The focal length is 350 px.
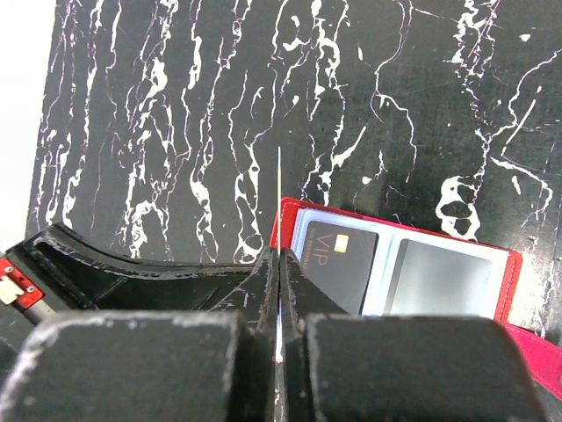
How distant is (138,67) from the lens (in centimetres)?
38.1

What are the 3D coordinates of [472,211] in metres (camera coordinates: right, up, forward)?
(0.117, 0.002, 0.212)

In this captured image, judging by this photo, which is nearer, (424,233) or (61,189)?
(424,233)

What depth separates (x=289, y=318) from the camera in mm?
76

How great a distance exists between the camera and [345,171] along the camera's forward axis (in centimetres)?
25.4

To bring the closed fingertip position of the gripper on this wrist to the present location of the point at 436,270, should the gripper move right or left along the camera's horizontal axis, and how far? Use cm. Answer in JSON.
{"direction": "right", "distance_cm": 9.7}

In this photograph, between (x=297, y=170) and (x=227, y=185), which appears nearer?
(x=297, y=170)

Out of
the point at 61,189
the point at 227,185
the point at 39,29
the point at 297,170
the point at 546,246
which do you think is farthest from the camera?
the point at 39,29

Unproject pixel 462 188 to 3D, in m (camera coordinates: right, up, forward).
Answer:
(0.112, 0.016, 0.215)

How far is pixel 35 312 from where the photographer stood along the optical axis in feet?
0.423

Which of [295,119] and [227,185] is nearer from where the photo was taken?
[295,119]

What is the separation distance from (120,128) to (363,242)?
0.310m

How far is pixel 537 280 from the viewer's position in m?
0.193

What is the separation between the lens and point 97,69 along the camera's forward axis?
42.0cm

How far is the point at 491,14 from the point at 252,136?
0.188 m

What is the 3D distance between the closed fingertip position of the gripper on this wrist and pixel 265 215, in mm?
138

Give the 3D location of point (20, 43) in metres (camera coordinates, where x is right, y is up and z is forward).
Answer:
(-0.365, 0.237, 0.472)

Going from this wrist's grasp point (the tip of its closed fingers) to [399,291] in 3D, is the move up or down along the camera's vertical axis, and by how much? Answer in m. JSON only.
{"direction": "down", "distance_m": 0.030}

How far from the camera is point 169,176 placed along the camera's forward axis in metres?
0.344

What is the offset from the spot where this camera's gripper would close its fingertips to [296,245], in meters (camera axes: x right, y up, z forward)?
(0.009, 0.000, 0.065)

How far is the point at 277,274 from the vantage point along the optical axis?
11.1cm

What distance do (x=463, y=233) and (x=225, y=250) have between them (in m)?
0.188

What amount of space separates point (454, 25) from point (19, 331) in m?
0.285

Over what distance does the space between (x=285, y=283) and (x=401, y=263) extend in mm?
142

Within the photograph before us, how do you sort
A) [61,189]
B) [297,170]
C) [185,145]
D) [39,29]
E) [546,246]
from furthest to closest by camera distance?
[39,29] → [61,189] → [185,145] → [297,170] → [546,246]

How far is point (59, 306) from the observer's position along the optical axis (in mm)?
133

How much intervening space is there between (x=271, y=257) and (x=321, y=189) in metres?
0.140
